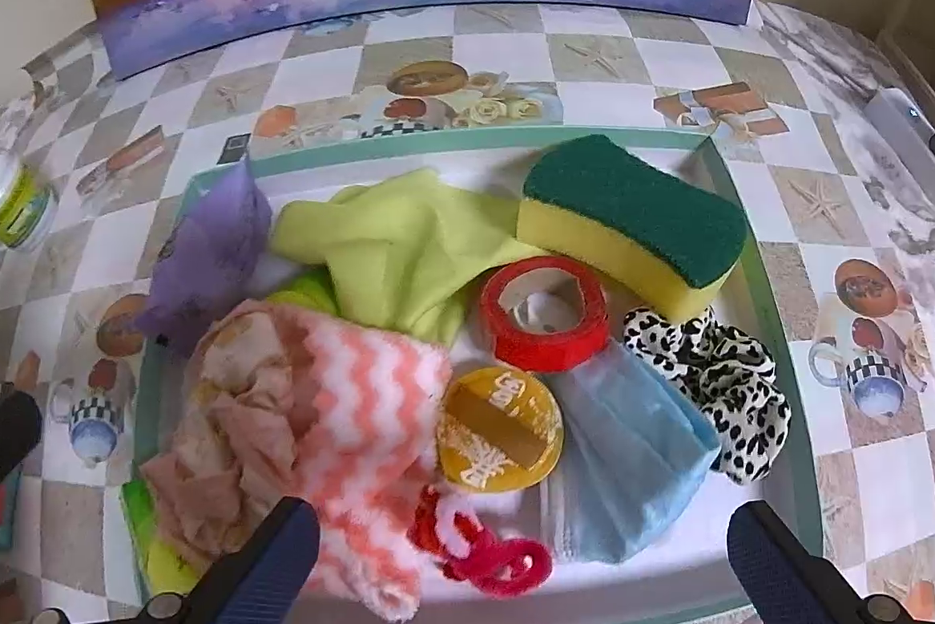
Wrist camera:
Query: Would 'it's to the left of the spotted scrunchie' be a correct hint for locating the purple packet located at (210, 257) in this photo?
Options: yes | no
Result: yes
Query: Reading this photo left to right like a line of text, which comes first, the red tape roll or the purple packet located at (210, 257)?
Options: the red tape roll | the purple packet
Result: the purple packet
Query: Which way should a virtual pan shift the view, left or right, so that the light blue cloth located at (637, 455) drifts toward the edge?
Options: left | right
Result: left
